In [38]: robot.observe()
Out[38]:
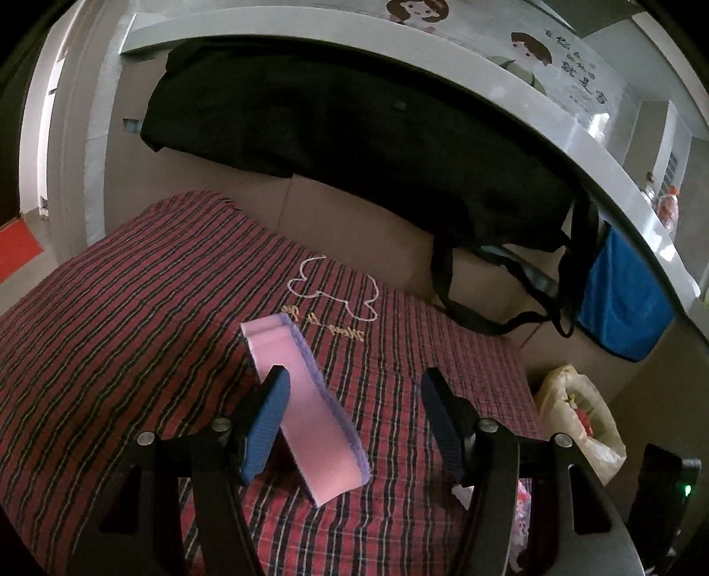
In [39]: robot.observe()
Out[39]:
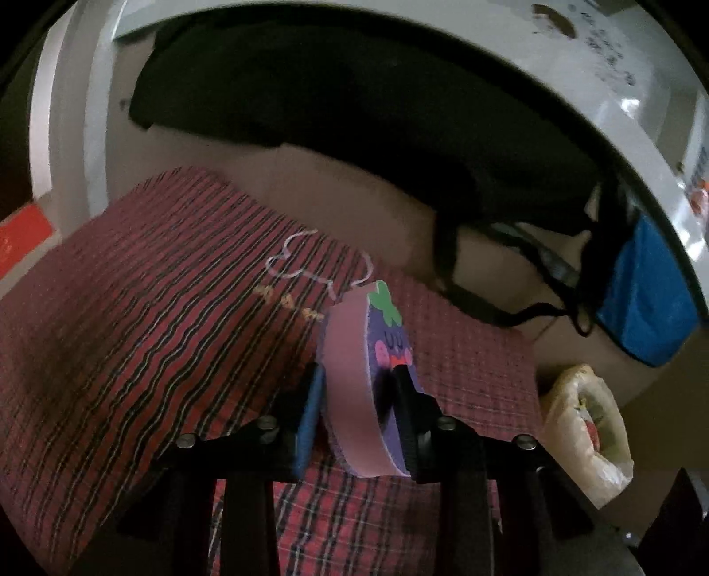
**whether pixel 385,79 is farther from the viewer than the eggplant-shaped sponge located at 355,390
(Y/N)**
Y

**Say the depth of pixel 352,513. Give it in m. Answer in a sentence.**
Along the camera's viewing axis, pixel 352,513 is 0.129 metres out.

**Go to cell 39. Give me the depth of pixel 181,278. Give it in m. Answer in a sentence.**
The camera is separated from pixel 181,278 by 0.210 metres.

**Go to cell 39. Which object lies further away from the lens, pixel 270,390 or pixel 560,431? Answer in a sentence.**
In terms of distance to the camera, between pixel 270,390 and pixel 560,431 the larger belongs to pixel 560,431.

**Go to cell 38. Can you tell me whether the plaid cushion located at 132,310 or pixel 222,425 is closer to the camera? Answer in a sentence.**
In the comparison between the plaid cushion located at 132,310 and pixel 222,425, the closer to the camera is pixel 222,425.

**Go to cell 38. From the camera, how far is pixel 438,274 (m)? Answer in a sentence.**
Looking through the camera, pixel 438,274 is about 0.355 metres away.

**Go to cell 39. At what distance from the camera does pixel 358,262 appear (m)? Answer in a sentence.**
Pixel 358,262 sits 0.320 metres from the camera.

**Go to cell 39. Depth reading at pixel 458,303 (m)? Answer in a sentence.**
The z-distance from the camera to pixel 458,303 is 0.322 metres.

